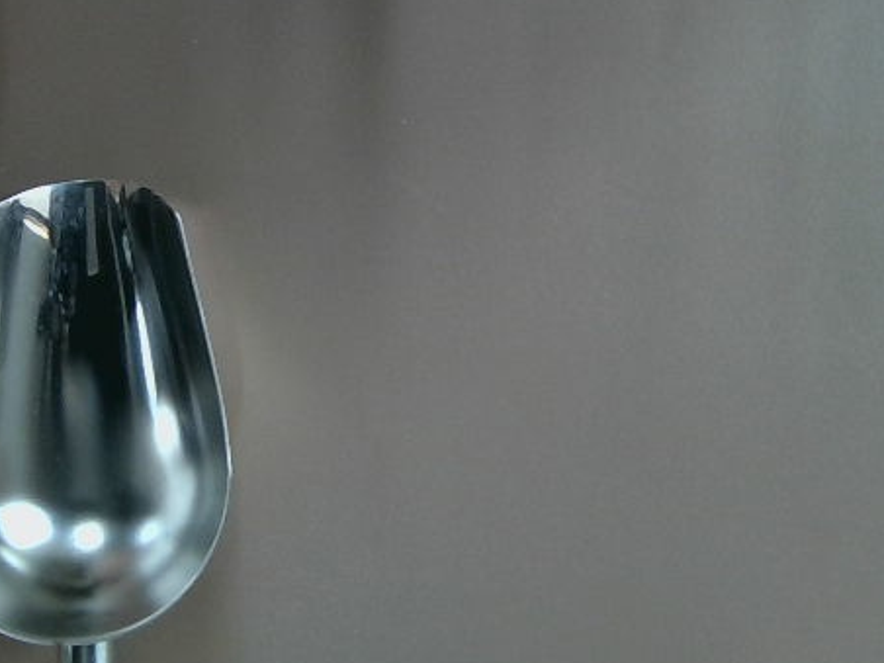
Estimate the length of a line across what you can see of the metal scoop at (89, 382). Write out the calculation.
Physical size ~ 15.0 cm
Edges: (50, 642), (120, 184)
Apparent size = sqrt((120 - 50)**2 + (642 - 184)**2) = 463 px
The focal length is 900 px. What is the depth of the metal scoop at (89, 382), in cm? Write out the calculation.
Depth = focal length * physical size / apparent size = 900 * 15.0 / 463 = 29.2 cm
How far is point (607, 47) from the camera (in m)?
0.331
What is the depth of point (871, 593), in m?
0.344
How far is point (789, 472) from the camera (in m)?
0.341
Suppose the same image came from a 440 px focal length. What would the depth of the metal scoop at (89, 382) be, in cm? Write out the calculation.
Depth = focal length * physical size / apparent size = 440 * 15.0 / 463 = 14.3 cm
